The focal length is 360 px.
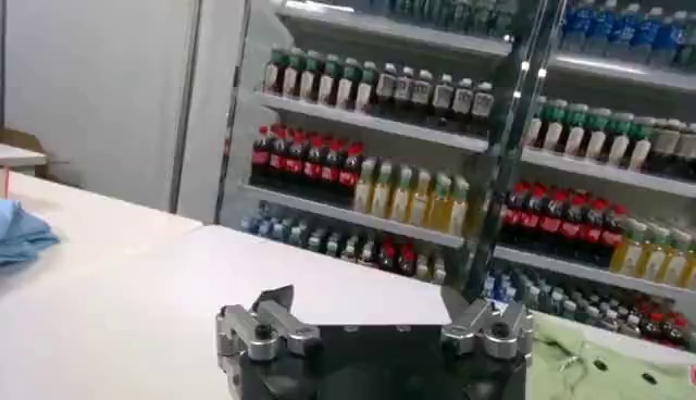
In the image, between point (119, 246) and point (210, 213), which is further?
point (210, 213)

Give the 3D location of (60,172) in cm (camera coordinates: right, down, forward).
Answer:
(-180.4, -20.2, 222.4)

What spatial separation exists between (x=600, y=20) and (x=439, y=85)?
0.58 metres

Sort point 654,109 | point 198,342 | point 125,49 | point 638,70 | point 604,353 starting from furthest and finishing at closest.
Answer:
point 125,49, point 654,109, point 638,70, point 604,353, point 198,342

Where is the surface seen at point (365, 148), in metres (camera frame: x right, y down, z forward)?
(0.076, -0.253, 1.620)

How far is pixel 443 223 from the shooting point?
1.34 meters

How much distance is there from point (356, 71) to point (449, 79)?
0.34m

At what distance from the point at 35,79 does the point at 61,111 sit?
23.0 cm

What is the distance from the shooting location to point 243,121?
1.75 metres

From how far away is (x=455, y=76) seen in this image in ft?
4.89

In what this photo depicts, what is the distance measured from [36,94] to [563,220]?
9.443 ft

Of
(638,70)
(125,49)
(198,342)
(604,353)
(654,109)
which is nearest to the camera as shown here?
(198,342)

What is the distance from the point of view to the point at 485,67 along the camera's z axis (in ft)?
4.66

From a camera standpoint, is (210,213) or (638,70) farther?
(210,213)

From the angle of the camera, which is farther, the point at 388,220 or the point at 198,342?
the point at 388,220

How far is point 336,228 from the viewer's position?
5.288 feet

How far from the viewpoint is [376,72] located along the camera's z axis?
133.6 cm

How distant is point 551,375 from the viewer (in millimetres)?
430

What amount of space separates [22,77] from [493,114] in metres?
2.65

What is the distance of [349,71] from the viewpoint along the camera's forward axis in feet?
4.40

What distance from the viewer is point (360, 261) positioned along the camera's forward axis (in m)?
1.38

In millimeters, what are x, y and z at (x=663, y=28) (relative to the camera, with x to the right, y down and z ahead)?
(1057, -591, 1202)

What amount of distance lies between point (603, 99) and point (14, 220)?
1.80 meters
